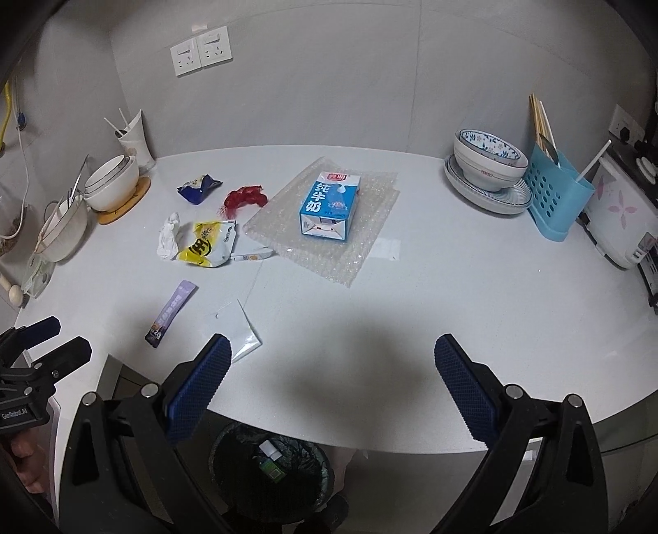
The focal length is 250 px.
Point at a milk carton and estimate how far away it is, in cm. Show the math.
Pixel: (327, 210)
Opposite edges: (305, 200), (355, 208)
Span in the image = √((355 − 305)² + (208 − 200)²) = 51 px
Real span ≈ 6.9 cm
Depth = focal length × real span ÷ span in the image = 250 × 6.9 ÷ 51 = 33.8 cm
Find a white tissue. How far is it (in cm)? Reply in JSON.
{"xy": [167, 249], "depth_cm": 34.2}
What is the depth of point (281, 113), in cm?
48.0
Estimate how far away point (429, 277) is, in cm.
31.0
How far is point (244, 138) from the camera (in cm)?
54.3
